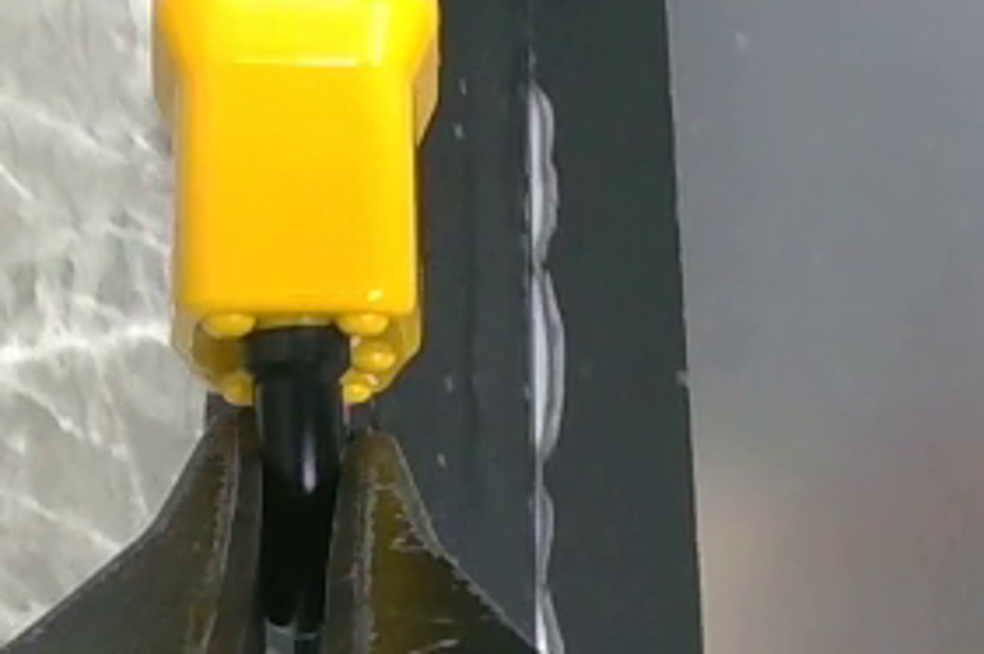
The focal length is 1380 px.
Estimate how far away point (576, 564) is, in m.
0.417
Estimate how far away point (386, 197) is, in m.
0.127
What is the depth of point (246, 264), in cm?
12.4
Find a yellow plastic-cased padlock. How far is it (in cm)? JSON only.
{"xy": [292, 61], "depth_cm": 12.8}
